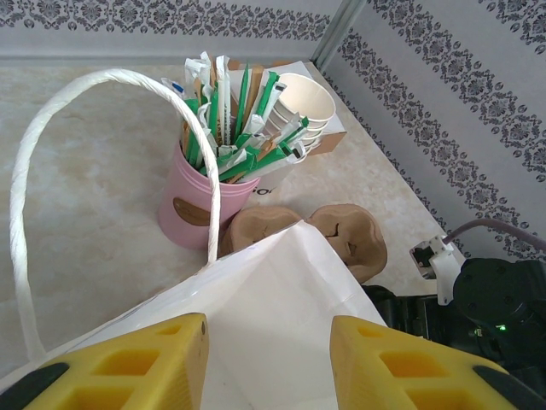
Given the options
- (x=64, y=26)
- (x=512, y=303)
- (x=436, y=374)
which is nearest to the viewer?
(x=436, y=374)

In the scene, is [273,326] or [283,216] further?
[283,216]

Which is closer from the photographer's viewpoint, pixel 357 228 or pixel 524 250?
pixel 357 228

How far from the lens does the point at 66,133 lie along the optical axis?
48.4cm

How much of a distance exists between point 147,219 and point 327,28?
2.301ft

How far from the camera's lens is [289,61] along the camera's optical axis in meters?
0.89

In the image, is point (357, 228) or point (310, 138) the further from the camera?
point (357, 228)

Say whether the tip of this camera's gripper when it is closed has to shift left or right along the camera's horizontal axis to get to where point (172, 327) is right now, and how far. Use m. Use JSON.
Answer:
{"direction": "left", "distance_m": 0.024}

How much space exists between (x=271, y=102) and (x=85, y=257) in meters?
0.29

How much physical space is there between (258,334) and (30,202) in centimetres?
33.0

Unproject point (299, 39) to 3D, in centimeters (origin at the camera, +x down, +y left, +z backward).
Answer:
(-42.5, -8.0, -84.4)

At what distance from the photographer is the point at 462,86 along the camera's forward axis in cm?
67.3

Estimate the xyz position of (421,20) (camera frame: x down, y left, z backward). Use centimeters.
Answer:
(-39.7, -32.7, -70.3)

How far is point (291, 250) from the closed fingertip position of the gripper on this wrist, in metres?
0.13

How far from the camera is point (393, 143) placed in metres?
0.83

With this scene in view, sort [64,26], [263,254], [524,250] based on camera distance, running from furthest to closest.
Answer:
[524,250], [64,26], [263,254]

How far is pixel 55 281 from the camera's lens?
377 millimetres

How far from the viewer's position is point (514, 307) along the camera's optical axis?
0.26 metres

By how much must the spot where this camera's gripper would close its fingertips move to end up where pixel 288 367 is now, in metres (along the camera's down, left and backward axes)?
(0.106, -0.018, -0.200)

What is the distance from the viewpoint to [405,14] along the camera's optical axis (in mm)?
726

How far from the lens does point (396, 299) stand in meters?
0.38

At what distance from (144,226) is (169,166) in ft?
0.38

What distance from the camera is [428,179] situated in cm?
77.8

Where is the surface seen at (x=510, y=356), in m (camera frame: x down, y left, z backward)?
(0.133, -0.218, -0.297)

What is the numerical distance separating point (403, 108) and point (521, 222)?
1.126ft

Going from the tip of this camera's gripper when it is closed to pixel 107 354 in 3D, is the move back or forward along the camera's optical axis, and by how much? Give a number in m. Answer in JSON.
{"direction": "back", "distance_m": 0.025}

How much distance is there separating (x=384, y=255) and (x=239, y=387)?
0.24 m
